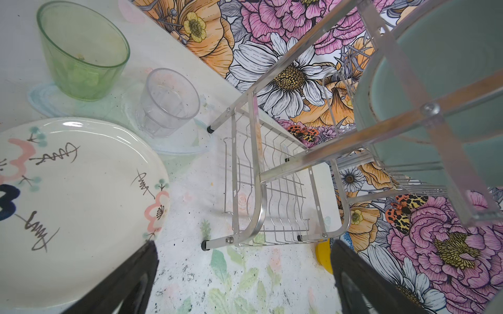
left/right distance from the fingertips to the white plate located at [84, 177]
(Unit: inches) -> 8.1 to the left
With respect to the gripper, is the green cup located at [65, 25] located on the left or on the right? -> left
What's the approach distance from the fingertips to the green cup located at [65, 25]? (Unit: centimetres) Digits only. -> 19.7
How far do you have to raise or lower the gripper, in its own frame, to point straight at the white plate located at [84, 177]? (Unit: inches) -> 1.7 down
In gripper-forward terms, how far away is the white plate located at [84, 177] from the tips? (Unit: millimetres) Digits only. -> 132
